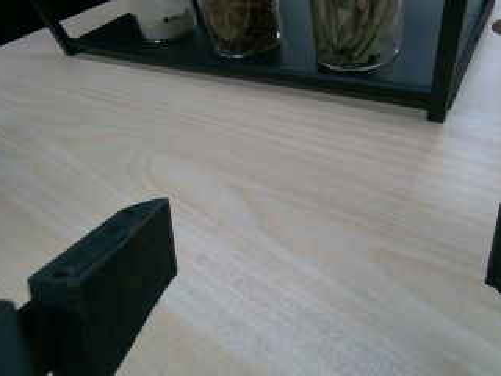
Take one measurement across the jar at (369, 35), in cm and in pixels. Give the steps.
True size ≈ 6.2 cm
Edges: (313, 35), (401, 35)
Apparent size = 401 - 313 = 88 px
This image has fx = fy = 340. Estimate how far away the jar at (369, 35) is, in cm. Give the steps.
Depth = focal length · true size / apparent size = 340 · 6.2 / 88 = 24.0 cm
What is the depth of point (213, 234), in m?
0.170
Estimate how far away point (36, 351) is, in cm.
5.0
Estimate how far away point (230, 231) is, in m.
0.170
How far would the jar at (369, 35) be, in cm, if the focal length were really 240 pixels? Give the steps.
Depth = focal length · true size / apparent size = 240 · 6.2 / 88 = 16.9 cm
